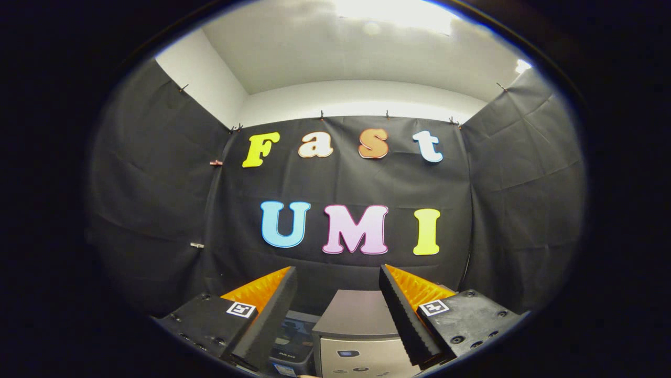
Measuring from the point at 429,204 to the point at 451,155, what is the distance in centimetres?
47.9

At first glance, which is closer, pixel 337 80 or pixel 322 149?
pixel 322 149

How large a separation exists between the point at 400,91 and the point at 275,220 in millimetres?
2640

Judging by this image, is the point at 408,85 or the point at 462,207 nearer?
the point at 462,207

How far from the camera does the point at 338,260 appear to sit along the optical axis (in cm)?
88.5

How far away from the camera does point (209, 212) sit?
3.310 ft

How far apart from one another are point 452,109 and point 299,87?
248.9 cm

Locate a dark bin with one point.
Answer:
(293,341)

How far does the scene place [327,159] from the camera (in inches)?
43.60

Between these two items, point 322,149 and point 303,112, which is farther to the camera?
point 303,112

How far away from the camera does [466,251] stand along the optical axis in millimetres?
803

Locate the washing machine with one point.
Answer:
(359, 328)

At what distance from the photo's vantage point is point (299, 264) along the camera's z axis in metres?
0.89

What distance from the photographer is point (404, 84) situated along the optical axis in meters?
2.12

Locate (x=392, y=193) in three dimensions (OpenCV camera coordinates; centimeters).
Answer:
(30.9, -1.8, 98.5)

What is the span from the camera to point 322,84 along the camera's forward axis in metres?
2.20

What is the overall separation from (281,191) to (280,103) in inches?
76.69

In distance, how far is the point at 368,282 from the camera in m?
0.82

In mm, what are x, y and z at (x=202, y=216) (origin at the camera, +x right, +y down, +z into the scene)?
(-1024, 173, 963)
